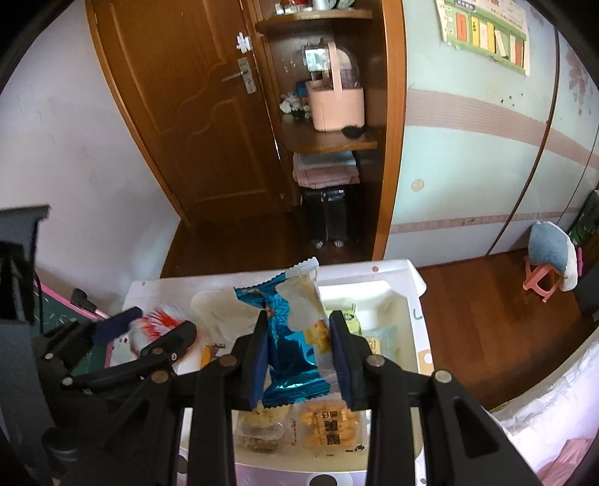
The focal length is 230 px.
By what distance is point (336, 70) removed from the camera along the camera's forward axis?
0.507m

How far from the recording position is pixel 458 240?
3.093 ft

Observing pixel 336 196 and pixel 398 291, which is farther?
pixel 336 196

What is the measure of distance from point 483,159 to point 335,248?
0.907 meters

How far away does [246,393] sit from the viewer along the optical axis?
0.064 metres

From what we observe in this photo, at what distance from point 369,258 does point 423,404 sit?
1015mm

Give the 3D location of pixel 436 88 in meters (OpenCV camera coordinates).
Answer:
(0.366, -0.455, 0.402)

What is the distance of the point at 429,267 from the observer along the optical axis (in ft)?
3.689

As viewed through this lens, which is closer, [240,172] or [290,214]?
[240,172]

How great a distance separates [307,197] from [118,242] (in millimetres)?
1020

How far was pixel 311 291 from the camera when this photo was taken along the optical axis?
4.65 inches

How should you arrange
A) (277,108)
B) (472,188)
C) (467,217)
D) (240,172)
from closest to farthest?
(472,188) < (467,217) < (277,108) < (240,172)

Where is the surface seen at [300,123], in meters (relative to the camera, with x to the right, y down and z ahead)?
(0.003, -0.516, 0.773)

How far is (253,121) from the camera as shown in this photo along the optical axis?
3.305 ft

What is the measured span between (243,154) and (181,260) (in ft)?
2.627

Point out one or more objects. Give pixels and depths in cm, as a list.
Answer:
- tray (389, 295): 31.4 cm
- blue foil snack packet (288, 337): 10.1 cm

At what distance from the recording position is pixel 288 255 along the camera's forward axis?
1308 millimetres

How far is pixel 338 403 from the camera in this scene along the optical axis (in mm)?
227
